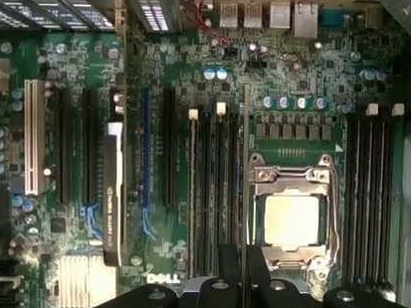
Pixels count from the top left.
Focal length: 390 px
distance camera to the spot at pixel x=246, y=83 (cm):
30
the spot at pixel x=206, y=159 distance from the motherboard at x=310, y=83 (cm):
10
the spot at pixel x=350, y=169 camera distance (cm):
31
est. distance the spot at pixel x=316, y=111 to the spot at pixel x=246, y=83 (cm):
6
